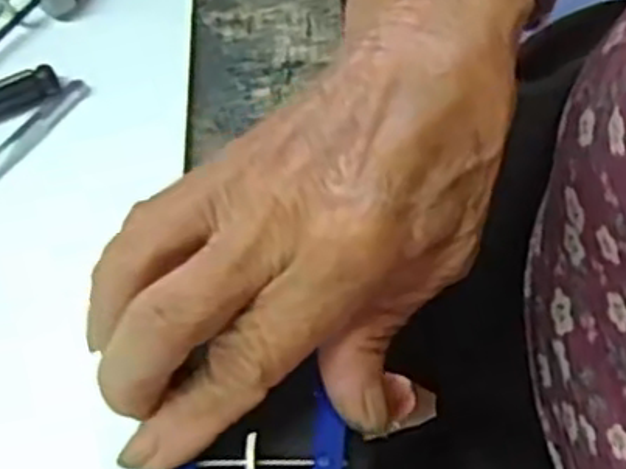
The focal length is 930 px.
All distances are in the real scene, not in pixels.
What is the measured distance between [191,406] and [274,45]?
15.5cm

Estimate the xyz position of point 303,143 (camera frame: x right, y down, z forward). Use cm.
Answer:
(-0.2, -2.2, 23.3)

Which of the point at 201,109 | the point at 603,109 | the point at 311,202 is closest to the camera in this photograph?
the point at 311,202

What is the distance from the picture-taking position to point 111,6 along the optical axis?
348 mm

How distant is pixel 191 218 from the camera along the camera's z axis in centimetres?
23.2

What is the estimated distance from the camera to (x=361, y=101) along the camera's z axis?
23.5 cm

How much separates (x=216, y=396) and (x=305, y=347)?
0.026 m

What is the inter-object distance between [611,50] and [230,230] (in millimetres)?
139

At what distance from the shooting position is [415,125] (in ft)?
0.748

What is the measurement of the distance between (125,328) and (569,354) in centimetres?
14.7

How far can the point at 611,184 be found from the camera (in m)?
0.265

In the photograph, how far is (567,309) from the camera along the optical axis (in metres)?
0.297

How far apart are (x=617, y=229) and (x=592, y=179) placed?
0.017 meters

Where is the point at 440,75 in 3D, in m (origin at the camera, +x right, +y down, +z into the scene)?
(0.032, -0.039, 0.236)

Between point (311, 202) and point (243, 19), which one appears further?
point (243, 19)

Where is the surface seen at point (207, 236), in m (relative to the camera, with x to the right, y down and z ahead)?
(-0.026, 0.001, 0.231)

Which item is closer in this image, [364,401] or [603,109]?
[364,401]

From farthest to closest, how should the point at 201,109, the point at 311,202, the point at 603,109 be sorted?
the point at 201,109
the point at 603,109
the point at 311,202

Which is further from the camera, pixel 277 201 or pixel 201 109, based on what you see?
pixel 201 109

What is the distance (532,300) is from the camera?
0.365m

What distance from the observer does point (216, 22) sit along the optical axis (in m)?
0.346

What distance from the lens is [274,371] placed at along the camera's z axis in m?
0.227
